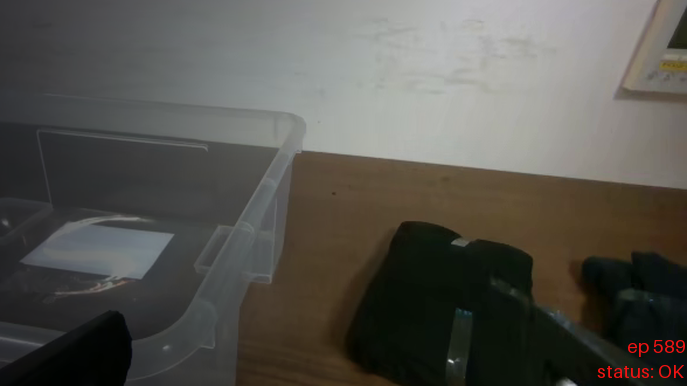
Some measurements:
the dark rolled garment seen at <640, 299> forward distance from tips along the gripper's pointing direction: 17.5cm.
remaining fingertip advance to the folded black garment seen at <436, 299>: 14.9cm.
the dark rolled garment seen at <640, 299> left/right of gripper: Right.
